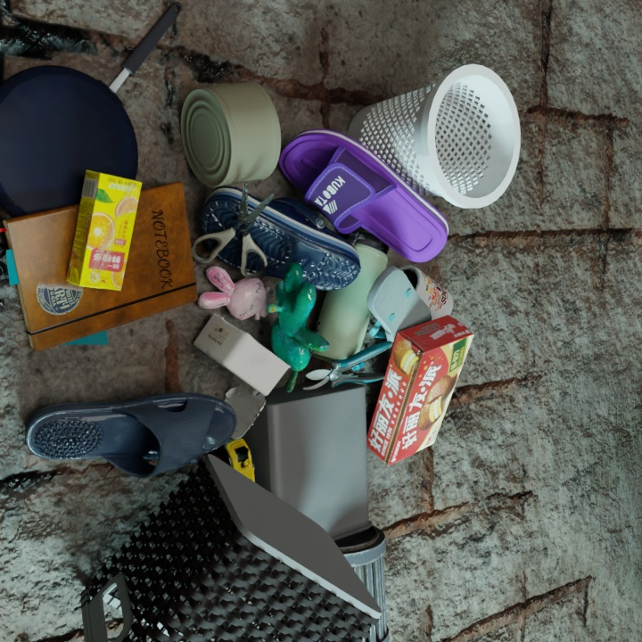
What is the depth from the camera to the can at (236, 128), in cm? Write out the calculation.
Edges: (230, 83), (230, 185)
Physical span across the view ≈ 13.1 cm
Apparent span = 185 - 83 = 102 px
Focal length ≈ 820 px
Depth = focal length · physical span / apparent span = 820 · 13.1 / 102 = 105.3 cm
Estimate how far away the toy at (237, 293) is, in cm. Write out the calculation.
Edges: (200, 294), (267, 314)
Physical span across the view ≈ 9.8 cm
Apparent span = √((267 - 200)² + (314 - 294)²) = 70 px
Depth = focal length · physical span / apparent span = 820 · 9.8 / 70 = 114.8 cm
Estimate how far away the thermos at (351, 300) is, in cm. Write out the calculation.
Edges: (367, 233), (329, 360)
Physical span across the view ≈ 20.1 cm
Apparent span = √((367 - 329)² + (360 - 233)²) = 133 px
Depth = focal length · physical span / apparent span = 820 · 20.1 / 133 = 123.9 cm
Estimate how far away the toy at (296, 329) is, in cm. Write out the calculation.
Edges: (296, 263), (288, 392)
Physical span across the view ≈ 17.8 cm
Apparent span = √((296 - 288)² + (392 - 263)²) = 129 px
Depth = focal length · physical span / apparent span = 820 · 17.8 / 129 = 113.1 cm
